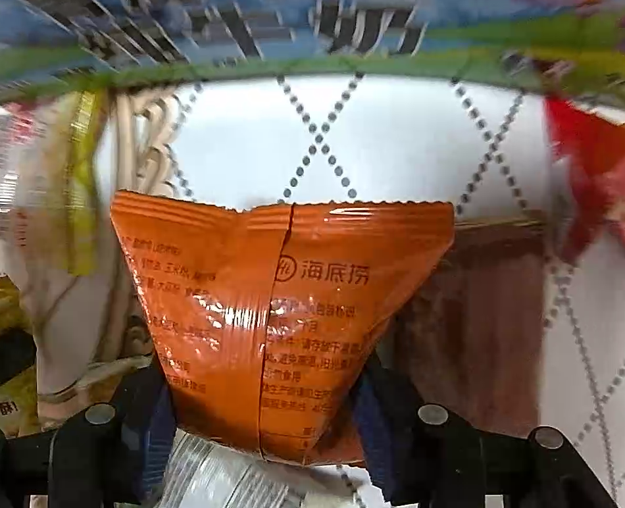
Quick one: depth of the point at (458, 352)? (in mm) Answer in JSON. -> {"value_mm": 148}
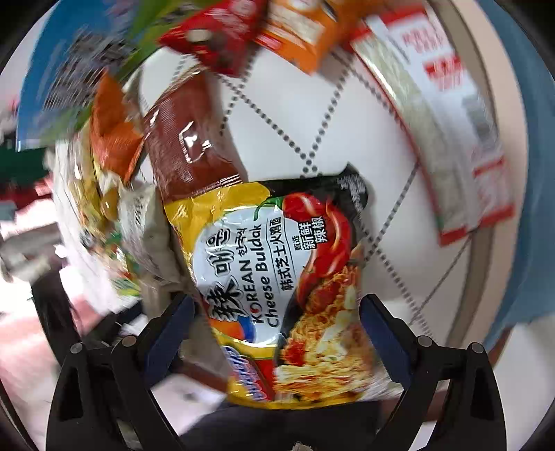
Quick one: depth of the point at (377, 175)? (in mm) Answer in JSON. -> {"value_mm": 132}
